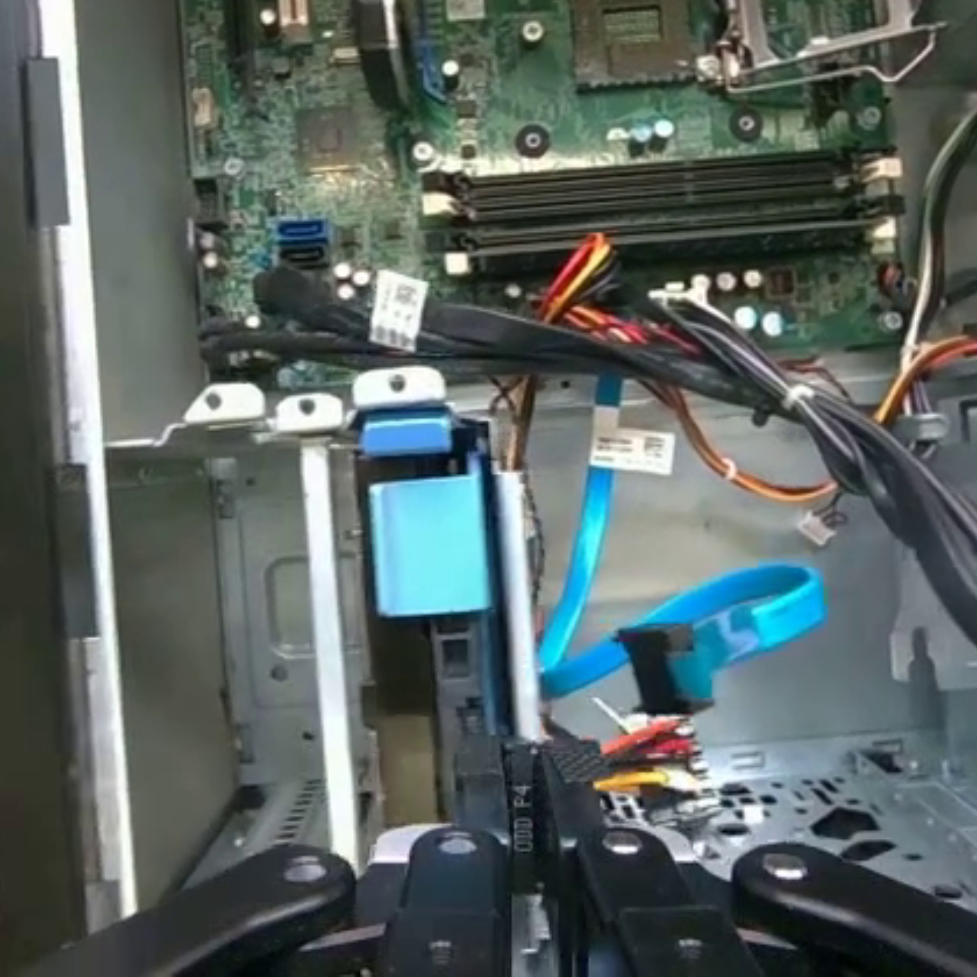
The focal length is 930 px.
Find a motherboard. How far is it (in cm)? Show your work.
Position in the image: (461, 68)
Edges: (189, 107), (887, 107)
Size in pixels = 887 - 189 = 698 px
Physical size ~ 24.4 cm
Depth = focal length * physical size / size in pixels = 930 * 24.4 / 698 = 32.5 cm
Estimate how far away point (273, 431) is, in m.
0.185
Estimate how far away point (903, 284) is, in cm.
31.8
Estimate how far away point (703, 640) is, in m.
0.193
